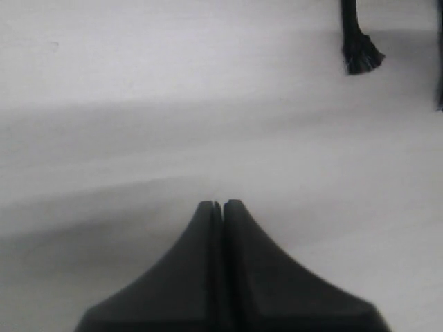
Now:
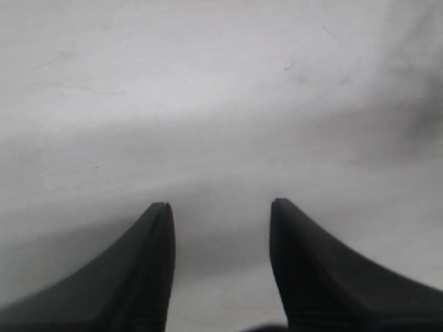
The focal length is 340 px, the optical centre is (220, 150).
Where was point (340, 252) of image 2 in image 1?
on the gripper
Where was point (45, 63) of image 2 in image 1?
out of view
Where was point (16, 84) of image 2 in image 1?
out of view
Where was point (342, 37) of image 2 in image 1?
out of view
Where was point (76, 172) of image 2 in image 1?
[31, 46]
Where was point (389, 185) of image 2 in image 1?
[377, 111]
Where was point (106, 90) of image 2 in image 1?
out of view
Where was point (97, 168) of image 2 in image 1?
[57, 45]
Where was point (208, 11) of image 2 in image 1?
out of view
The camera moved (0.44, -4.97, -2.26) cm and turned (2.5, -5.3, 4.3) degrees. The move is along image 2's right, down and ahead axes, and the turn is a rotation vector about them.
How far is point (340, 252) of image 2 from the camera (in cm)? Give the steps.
Match in image 1: it moves with the camera, so can't triangulate
Depth ≈ 8.1 cm
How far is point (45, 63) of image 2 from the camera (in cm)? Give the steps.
Match in image 1: out of view, so can't triangulate
Depth ≈ 19.5 cm
